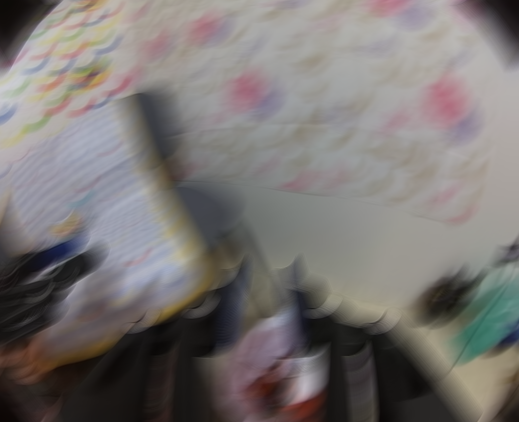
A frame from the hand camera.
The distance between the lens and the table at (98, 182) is 44.1 centimeters.
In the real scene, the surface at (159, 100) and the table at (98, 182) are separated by 31.8 centimeters, point to point.
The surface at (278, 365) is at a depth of 41.8 centimeters.
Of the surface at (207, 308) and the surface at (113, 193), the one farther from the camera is the surface at (113, 193).
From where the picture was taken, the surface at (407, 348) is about 4.7 centimeters away.
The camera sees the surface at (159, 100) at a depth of 48.9 centimeters.
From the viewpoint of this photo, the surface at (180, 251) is 30.5 centimeters away.
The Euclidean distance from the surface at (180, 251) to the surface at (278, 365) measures 38.3 centimeters.
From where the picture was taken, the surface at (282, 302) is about 70.2 centimeters away.
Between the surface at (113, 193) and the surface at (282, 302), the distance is 69.4 centimeters.
